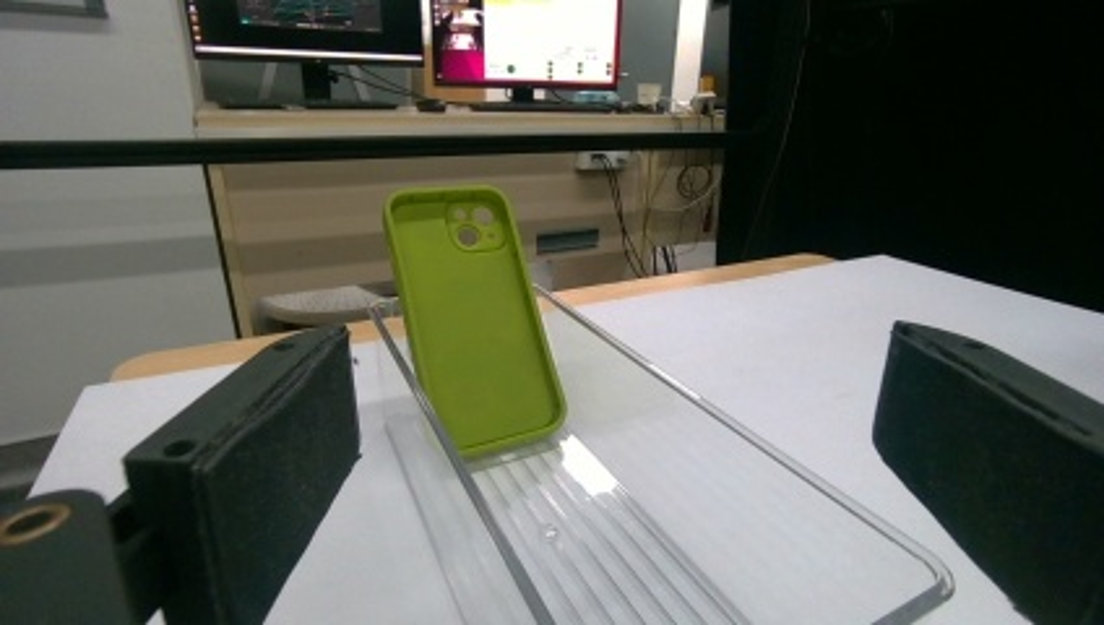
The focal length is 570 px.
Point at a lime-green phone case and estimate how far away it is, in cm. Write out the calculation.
Location: (480, 352)
Opposite edges: (436, 190), (506, 446)
Span in pixels = √((506 − 436)² + (446 − 190)²) = 265 px
Physical span ≈ 15.2 cm
Distance = focal length × physical span / span in pixels = 570 × 15.2 / 265 = 32.7 cm
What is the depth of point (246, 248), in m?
1.310
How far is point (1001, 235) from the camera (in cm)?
114.2
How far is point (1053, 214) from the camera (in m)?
1.055
